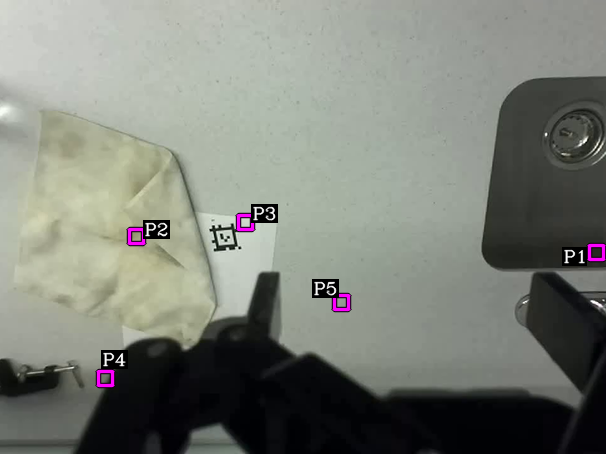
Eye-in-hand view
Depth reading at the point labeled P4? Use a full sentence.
The range from the camera to the point labeled P4 is 76.9 cm.
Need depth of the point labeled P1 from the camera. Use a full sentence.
The camera is separated from the point labeled P1 by 80.3 cm.
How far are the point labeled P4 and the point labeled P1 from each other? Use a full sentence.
The distance separating the point labeled P4 and the point labeled P1 is roughly 86.5 cm.
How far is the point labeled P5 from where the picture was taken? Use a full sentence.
Looking through the camera, the point labeled P5 is about 69.4 cm away.
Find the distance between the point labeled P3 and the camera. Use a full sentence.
The distance from the camera to the point labeled P3 is 65.2 cm.
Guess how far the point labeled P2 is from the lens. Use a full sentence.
Looking through the camera, the point labeled P2 is about 66.5 cm away.
